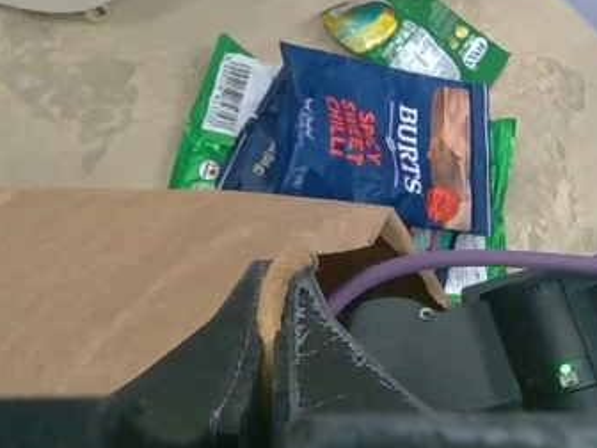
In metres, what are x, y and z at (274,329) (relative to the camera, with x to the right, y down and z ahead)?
(-0.003, 0.015, 0.104)

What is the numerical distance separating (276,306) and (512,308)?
0.202 meters

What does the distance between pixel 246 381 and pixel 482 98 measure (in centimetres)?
54.4

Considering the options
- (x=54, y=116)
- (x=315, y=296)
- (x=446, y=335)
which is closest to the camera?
(x=315, y=296)

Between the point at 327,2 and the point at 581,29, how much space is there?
314 millimetres

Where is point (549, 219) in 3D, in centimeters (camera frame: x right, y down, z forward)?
(24.0, -0.5, 65.3)

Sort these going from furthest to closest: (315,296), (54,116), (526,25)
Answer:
(526,25)
(54,116)
(315,296)

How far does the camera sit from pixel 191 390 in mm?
82

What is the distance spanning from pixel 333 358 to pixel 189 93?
537 mm

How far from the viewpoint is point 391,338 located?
0.783 ft

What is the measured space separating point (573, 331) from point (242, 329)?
0.707 feet

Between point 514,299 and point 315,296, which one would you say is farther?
point 514,299

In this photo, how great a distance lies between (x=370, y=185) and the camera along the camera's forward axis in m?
0.529

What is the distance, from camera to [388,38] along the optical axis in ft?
2.105

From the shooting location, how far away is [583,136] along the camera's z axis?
70.8cm

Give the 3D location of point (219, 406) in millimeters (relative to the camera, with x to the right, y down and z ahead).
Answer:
(-8, 19, 76)

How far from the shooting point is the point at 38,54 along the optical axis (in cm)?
57.8

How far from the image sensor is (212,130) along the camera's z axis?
0.572 meters

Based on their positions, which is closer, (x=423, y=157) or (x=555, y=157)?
(x=423, y=157)

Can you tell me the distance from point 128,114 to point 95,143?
0.039 meters

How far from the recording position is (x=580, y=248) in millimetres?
649

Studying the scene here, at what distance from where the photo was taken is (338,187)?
1.701 feet

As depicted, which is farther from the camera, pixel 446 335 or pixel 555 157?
pixel 555 157
